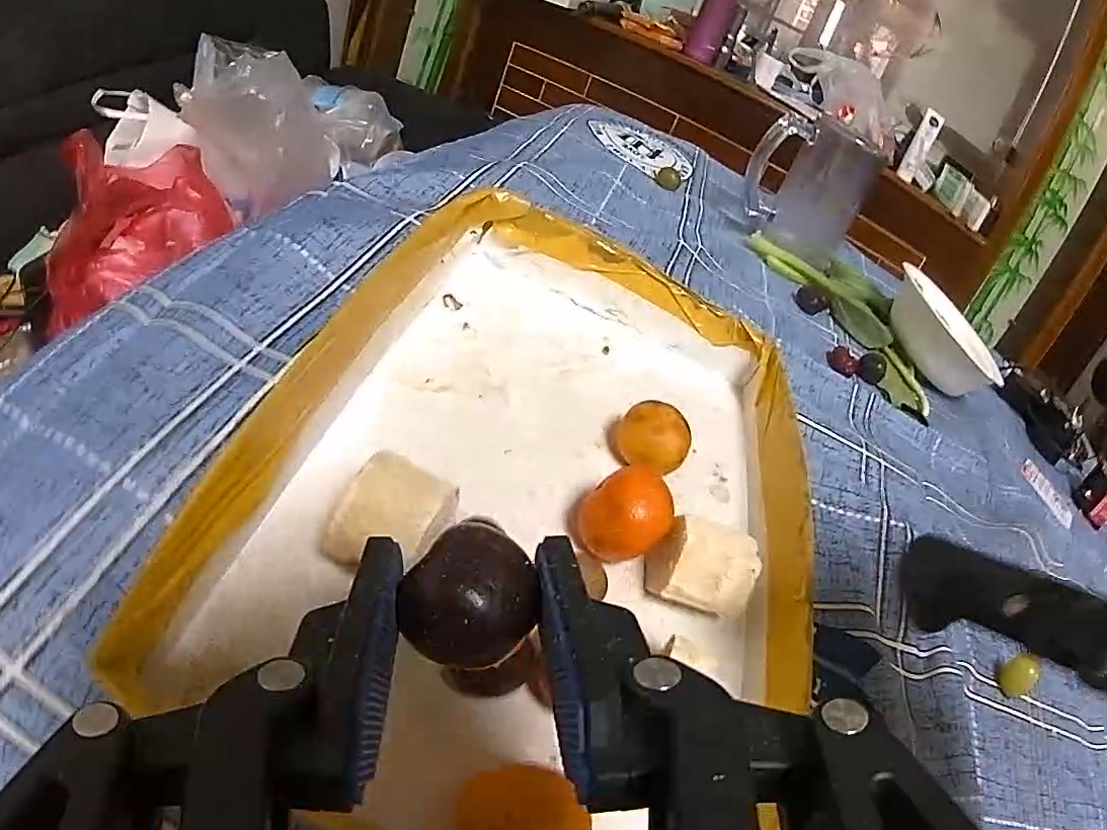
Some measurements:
Prompt: quick depth q: does the yellow-rimmed white tray @ (554, 339) need to go farther from the cam or closer to the cam to get to the dark purple round fruit @ (468, 604)?
Response: closer

Prompt: Should the yellow-rimmed white tray @ (554, 339) go down or up in the frame in order to reach the dark purple round fruit @ (468, 604)?
Response: down

Prompt: Is the dark purple round fruit @ (468, 604) too broad to fit between fingers with a 50 mm opening?
Response: nope

